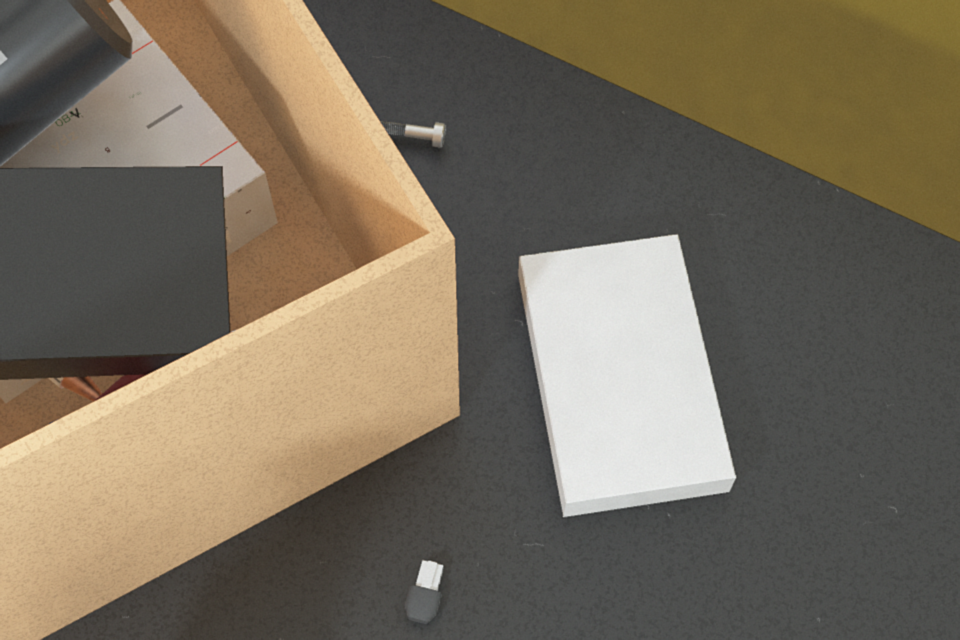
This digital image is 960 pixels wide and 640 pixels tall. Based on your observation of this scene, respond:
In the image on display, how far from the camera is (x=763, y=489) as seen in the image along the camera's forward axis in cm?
86.4

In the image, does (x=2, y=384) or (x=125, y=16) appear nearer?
(x=2, y=384)

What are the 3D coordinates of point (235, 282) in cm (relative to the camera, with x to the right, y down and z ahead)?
(-14.7, -2.3, 91.5)

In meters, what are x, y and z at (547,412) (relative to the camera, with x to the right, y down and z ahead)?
(0.038, 0.053, 0.864)

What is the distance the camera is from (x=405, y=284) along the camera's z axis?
27.39 inches

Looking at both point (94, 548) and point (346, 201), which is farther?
point (346, 201)

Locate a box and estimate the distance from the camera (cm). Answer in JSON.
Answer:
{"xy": [624, 376], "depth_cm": 86.4}

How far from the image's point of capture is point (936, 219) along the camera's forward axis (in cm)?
135.1

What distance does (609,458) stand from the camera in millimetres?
844

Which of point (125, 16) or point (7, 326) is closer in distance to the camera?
point (7, 326)

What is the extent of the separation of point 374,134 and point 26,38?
213mm

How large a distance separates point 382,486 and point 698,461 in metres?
0.179

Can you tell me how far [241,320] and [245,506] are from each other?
130mm

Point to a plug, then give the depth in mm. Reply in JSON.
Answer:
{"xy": [425, 593], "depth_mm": 826}

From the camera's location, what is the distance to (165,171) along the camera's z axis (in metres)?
0.788

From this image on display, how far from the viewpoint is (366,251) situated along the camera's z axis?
0.858 m

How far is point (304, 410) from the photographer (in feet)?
2.481

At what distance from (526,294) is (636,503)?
0.449 ft

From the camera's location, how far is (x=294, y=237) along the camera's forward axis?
0.928 m
